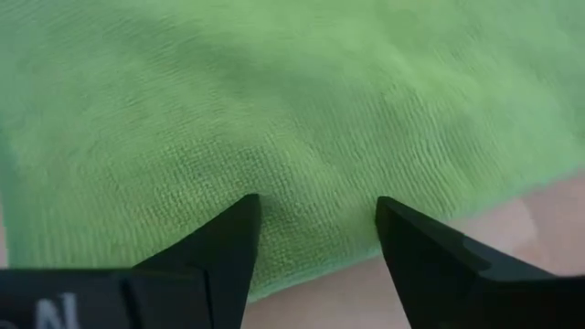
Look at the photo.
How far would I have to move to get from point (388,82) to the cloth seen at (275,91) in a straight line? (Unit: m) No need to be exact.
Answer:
0.05
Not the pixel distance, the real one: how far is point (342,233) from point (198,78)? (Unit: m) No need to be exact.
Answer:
0.08
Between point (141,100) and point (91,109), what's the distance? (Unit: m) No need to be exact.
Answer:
0.02
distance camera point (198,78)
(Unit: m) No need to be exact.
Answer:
0.12
